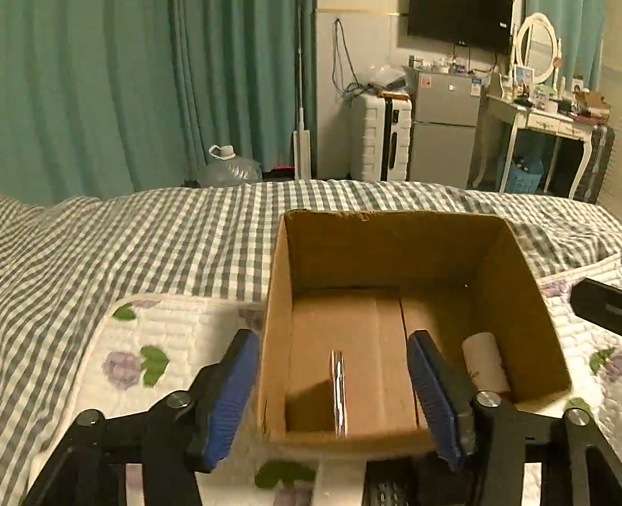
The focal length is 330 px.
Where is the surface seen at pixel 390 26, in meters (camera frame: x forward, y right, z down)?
(1.609, 0.466, -1.393)

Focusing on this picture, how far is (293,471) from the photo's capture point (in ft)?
0.74

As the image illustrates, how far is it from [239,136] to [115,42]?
1132 millimetres

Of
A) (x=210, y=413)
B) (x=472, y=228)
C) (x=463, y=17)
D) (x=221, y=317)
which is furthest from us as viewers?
(x=463, y=17)

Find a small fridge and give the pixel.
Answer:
(443, 129)

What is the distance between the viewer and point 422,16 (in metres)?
1.51

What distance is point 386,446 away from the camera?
176 millimetres

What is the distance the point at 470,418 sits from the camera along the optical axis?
0.07 m

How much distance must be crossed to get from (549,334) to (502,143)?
202.3 centimetres

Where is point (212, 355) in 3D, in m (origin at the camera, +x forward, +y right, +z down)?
(0.295, -0.096, 0.099)

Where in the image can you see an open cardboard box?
(286, 273)

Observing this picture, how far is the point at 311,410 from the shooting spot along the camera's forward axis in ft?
0.86

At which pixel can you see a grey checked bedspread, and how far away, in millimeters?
[78,251], 396 millimeters

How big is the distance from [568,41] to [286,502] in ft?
9.11

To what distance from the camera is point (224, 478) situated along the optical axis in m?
0.21

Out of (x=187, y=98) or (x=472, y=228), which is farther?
(x=187, y=98)

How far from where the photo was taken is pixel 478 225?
11.22 inches

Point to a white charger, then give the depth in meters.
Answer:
[337,489], 0.204 meters

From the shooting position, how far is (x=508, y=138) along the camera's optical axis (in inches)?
62.86

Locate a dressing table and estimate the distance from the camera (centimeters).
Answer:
[545,118], 144.8 centimeters

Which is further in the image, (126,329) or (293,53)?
(293,53)

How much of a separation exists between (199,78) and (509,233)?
7.010 feet

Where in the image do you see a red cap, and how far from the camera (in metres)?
(486, 362), 0.261 metres
